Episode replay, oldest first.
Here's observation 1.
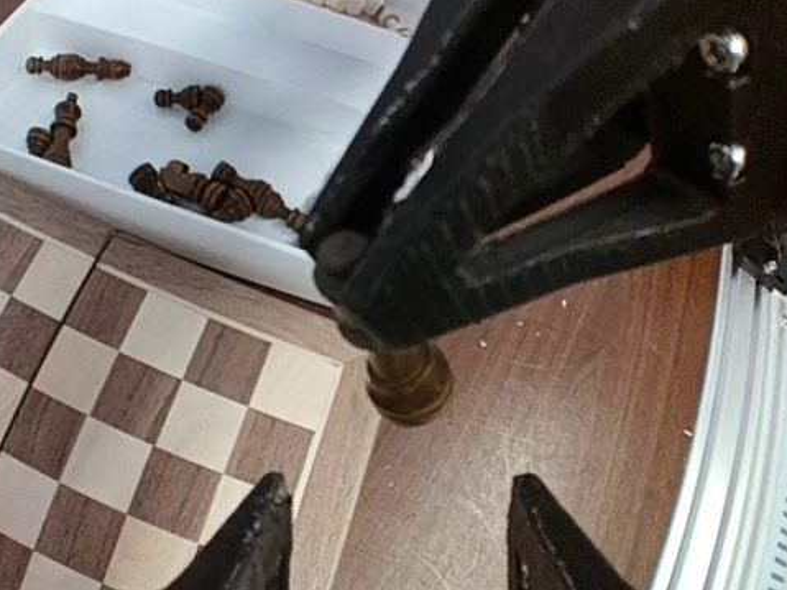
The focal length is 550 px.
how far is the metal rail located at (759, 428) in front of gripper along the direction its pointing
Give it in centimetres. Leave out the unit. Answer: 16.2
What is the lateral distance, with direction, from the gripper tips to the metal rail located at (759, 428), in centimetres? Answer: right: 25.4
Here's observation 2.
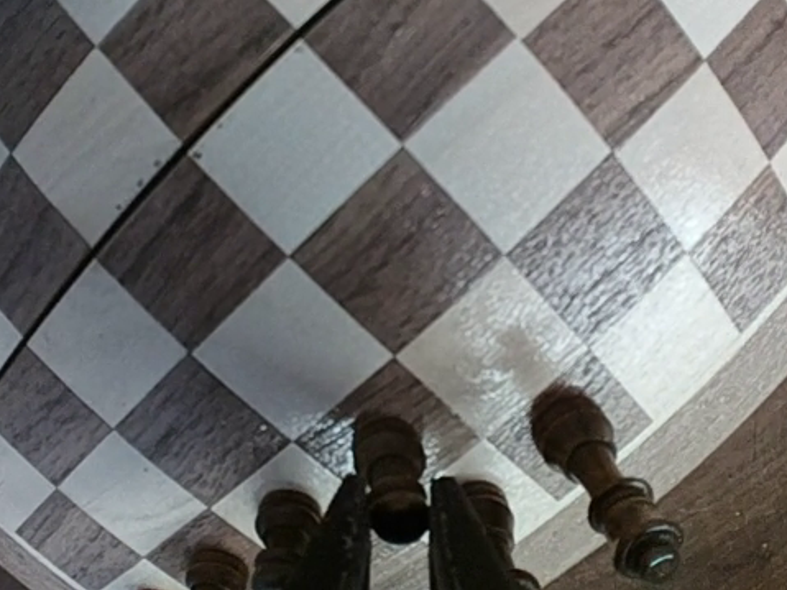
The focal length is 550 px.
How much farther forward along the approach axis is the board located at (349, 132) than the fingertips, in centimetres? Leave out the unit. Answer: 3.7
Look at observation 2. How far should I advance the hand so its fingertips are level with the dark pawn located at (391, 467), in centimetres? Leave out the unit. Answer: 0.8
